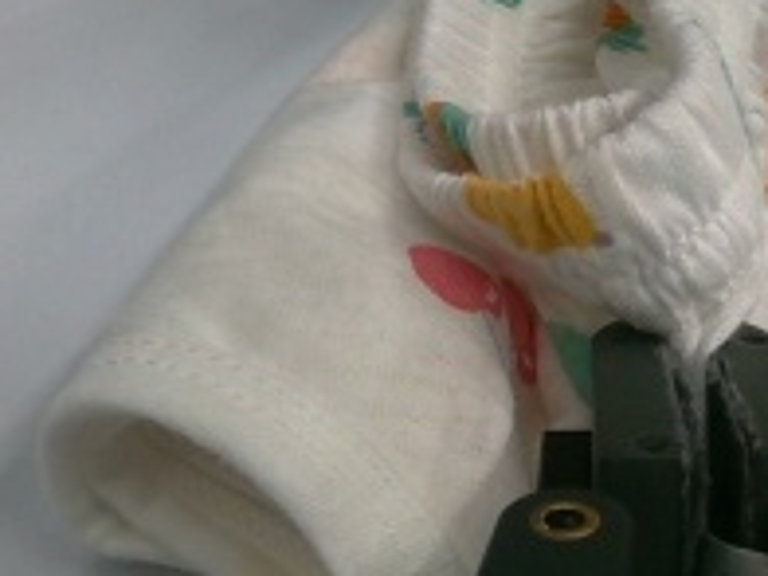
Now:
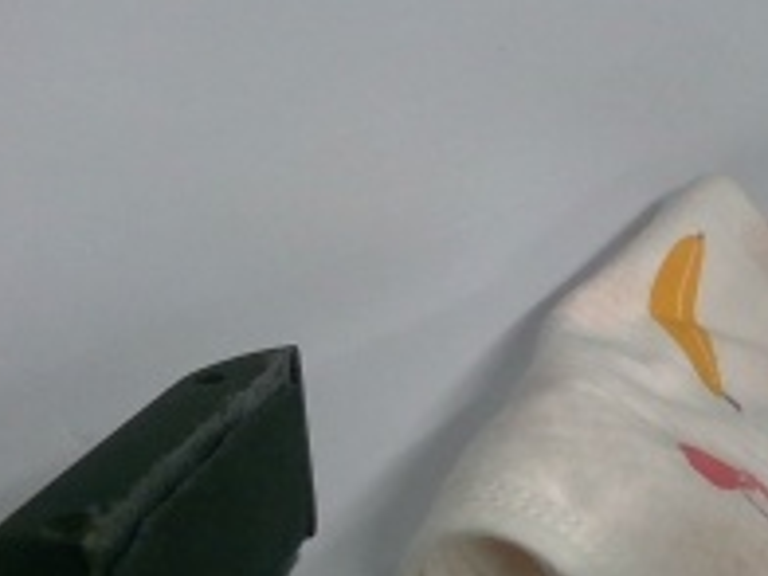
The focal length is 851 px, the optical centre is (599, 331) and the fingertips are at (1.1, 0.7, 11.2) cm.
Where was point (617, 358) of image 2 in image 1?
[334, 137]
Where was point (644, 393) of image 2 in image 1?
[363, 180]
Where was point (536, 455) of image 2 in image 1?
[186, 290]
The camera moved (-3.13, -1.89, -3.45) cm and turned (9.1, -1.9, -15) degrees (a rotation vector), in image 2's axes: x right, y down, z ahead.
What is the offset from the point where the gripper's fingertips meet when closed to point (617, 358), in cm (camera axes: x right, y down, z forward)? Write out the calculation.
Match in image 1: (334, 137)
Lens distortion: small
With the camera's turn undone = (334, 137) rotated by (-9.1, 1.9, 15) degrees = (411, 219)
Disparity in x = 411 - 617 = -206 px
Pixels from centre = 411 - 599 = -188 px
Depth = (focal length * move right - pixels from centre * move ahead) / disparity = (851 * (-3.13) - (-188) * (-3.45)) / (-206) = (-2663.63 - 648.6) / (-206) = -3312.23 / (-206) = 16.1 cm
Right of the camera = (x - centre x) * depth / focal length = (617 - 599) * 16.1 / 851 = 0.3 cm
Down from the camera = (y - centre y) * depth / focal length = (358 - 331) * 16.1 / 851 = 0.5 cm
From the fingertips = (right, down, depth) - fingertips = (0.3, 0.5, 16.1) - (1.1, 0.7, 11.2) = (-0.8, -0.2, 4.9) cm
Would the fingertips close on that exact spot? no
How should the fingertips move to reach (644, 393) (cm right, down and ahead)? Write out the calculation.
Match in image 1: (363, 180)
Lens distortion: small
With the camera's turn undone = (363, 180) rotated by (-9.1, 1.9, 15) degrees = (426, 265)
Disparity in x = 426 - 644 = -218 px
Pixels from centre = 426 - 599 = -173 px
Depth = (focal length * move right - pixels from centre * move ahead) / disparity = (851 * (-3.13) - (-173) * (-3.45)) / (-218) = (-2663.63 - 596.85) / (-218) = -3260.48 / (-218) = 15.0 cm
Right of the camera = (x - centre x) * depth / focal length = (644 - 599) * 15.0 / 851 = 0.8 cm
Down from the camera = (y - centre y) * depth / focal length = (393 - 331) * 15.0 / 851 = 1.1 cm
From the fingertips = (right, down, depth) - fingertips = (0.8, 1.1, 15.0) - (1.1, 0.7, 11.2) = (-0.3, 0.4, 3.8) cm
Would the fingertips close on that exact spot? no
